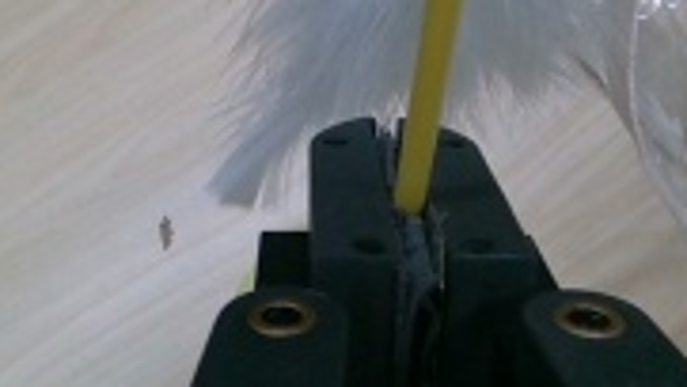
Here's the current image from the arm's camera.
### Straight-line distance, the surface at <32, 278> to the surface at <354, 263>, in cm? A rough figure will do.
33

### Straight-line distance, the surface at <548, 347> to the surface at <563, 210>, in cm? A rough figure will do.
31

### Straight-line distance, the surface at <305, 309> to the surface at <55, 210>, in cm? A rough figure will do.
34

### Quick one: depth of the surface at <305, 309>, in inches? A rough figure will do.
3

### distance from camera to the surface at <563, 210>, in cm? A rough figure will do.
37

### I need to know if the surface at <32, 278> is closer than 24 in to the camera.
Yes.

